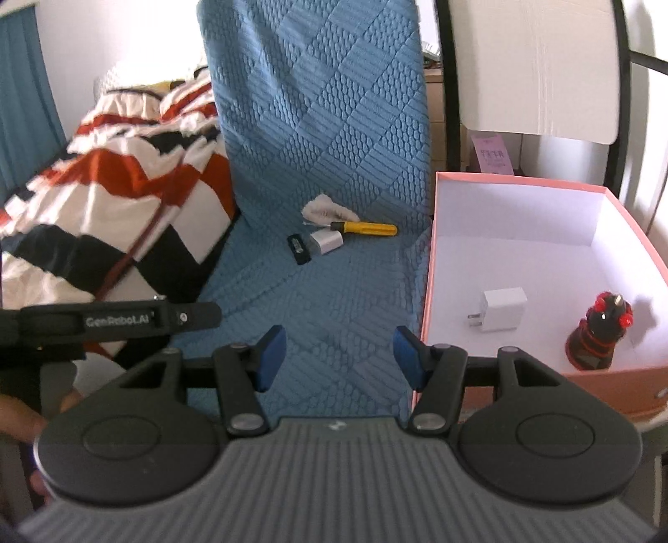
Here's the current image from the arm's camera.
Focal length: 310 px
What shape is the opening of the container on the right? It looks rectangular, with straight sides.
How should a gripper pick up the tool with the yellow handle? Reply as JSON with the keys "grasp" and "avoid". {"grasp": "close the jaws across the middle of the yellow handle", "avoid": "pushing the nearby small items aside"}
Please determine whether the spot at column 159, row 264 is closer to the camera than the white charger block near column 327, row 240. Yes.
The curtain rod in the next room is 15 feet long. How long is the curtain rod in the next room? 15 feet
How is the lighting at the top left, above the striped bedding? Very bright and washed out
